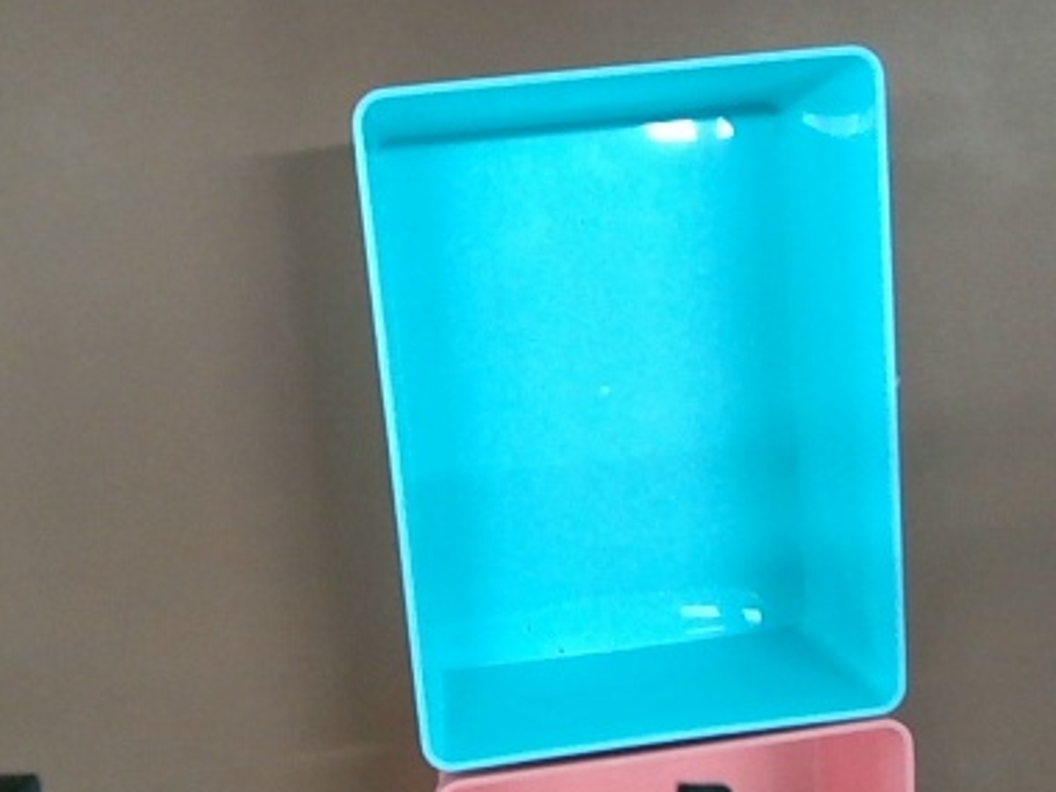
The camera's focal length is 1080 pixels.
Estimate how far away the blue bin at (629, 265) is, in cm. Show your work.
Actual span ~ 25.6 cm
Edges: (390, 433), (893, 382)
Span in the image = sqrt((893 - 390)**2 + (433 - 382)**2) = 506 px
Depth = focal length * actual span / span in the image = 1080 * 25.6 / 506 = 54.6 cm
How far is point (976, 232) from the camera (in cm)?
59.7
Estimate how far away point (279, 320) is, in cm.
57.8
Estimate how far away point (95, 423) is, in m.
0.579
